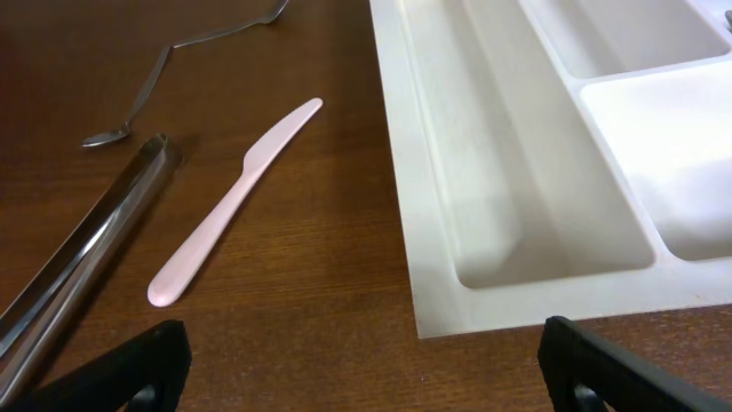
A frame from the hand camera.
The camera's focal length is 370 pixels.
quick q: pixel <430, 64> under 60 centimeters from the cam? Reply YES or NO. YES.
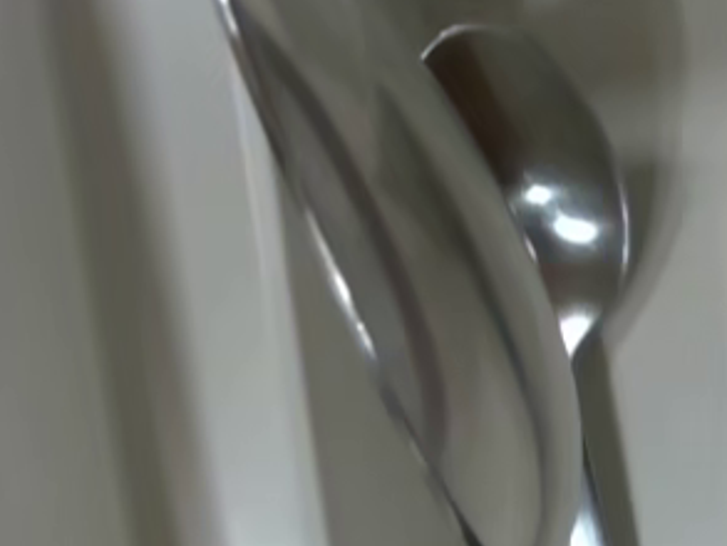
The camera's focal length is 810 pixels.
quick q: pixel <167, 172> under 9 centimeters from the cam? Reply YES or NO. NO.
